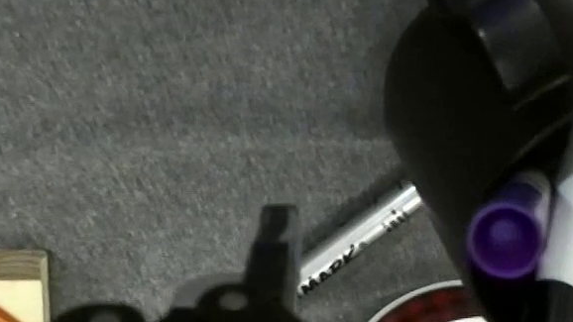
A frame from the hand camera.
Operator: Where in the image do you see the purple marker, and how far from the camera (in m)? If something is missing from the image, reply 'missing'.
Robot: (509, 236), 0.179 meters
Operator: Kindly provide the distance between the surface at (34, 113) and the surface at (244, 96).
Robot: 0.073 meters
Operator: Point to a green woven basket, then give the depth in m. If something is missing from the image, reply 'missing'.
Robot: missing
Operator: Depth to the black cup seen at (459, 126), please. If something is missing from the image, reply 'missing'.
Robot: 0.197 meters
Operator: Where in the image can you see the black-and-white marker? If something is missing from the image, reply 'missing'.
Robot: (571, 226)
